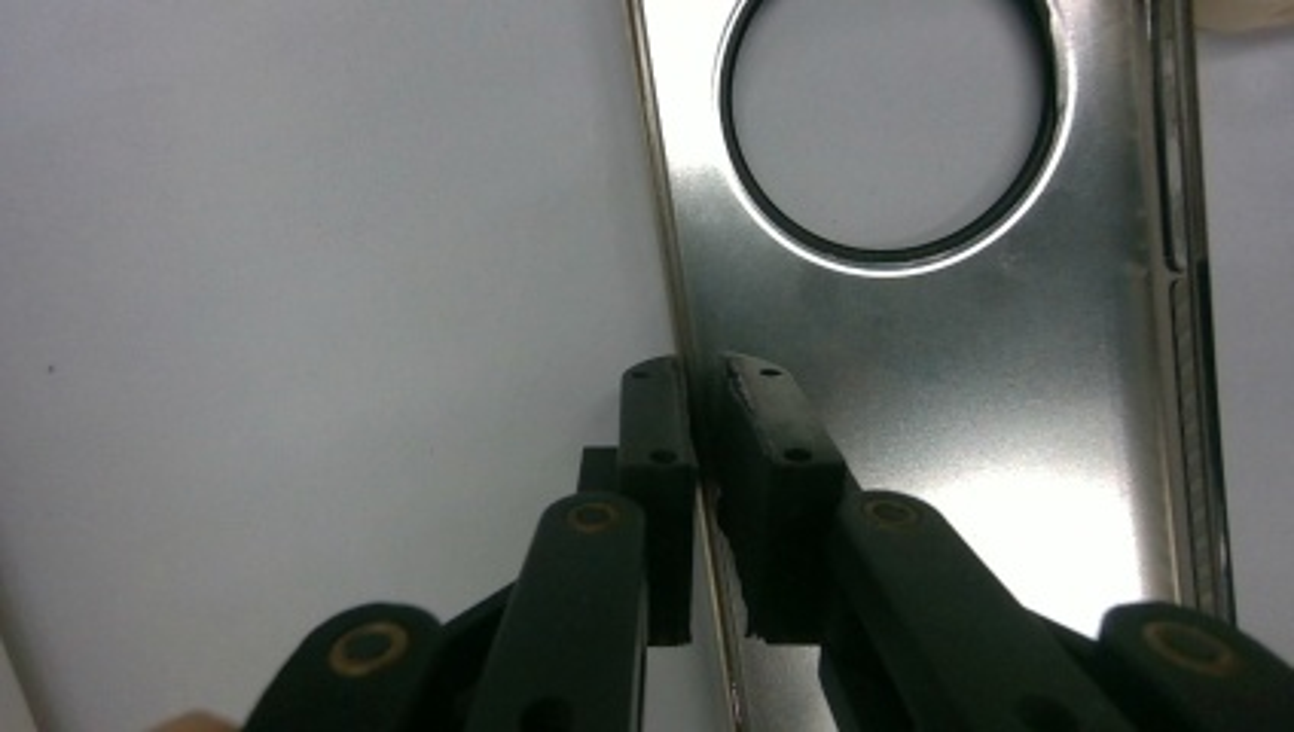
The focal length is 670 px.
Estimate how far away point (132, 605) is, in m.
0.12
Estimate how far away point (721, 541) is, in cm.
10.0
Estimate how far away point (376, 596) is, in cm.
11.7
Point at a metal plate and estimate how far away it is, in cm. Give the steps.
Pixel: (996, 352)
Opposite edges: (678, 328), (1205, 291)
Apparent span = √((1205 − 678)² + (328 − 291)²) = 528 px
Physical span ≈ 8.8 cm
Depth = focal length × physical span ÷ apparent span = 670 × 8.8 ÷ 528 = 11.2 cm
